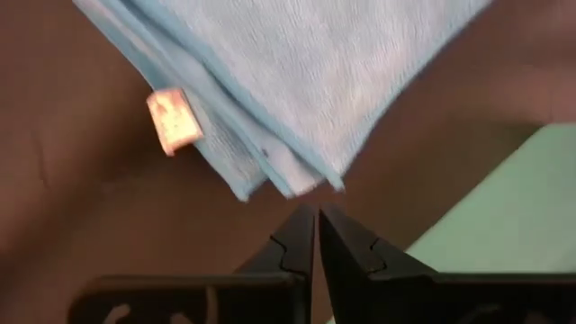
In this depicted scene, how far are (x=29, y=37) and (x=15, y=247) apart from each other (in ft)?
0.29

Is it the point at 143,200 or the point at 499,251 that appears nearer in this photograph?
the point at 143,200

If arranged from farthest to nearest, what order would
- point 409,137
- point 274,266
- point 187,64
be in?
point 409,137 → point 187,64 → point 274,266

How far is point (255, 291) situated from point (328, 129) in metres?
0.12

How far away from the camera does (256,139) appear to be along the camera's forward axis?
0.456 feet

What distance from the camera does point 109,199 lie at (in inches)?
5.21

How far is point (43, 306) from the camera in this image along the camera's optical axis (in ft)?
0.45

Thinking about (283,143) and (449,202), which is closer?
(283,143)

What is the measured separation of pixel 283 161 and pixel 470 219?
5.35 inches

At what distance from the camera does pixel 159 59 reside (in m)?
0.12

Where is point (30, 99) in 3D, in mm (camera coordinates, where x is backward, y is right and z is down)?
(-112, -102, -25)

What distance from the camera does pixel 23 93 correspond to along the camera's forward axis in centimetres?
11.1

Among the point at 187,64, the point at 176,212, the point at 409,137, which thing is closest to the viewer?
the point at 187,64

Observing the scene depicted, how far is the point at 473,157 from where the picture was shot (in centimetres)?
20.0

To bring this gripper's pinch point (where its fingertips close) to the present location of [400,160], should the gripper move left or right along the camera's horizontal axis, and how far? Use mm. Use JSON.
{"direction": "right", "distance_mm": 58}

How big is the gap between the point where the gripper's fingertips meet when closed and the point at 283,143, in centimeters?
4.8

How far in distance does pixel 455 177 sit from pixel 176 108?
0.18 meters

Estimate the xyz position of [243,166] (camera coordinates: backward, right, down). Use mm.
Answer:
(-145, -23, 1)

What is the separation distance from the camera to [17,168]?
118 millimetres

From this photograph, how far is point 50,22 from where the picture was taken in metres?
0.11

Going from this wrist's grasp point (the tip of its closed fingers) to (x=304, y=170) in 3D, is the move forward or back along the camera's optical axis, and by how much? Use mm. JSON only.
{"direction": "forward", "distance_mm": 41}

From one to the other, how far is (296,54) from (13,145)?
12.3 cm

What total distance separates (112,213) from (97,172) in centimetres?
2.1

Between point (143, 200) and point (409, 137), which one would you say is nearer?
point (143, 200)

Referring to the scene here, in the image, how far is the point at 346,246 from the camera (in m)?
0.07

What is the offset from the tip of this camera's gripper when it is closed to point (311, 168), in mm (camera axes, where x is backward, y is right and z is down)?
(-42, 1, -17)

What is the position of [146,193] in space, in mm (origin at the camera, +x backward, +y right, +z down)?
(-137, -68, 14)
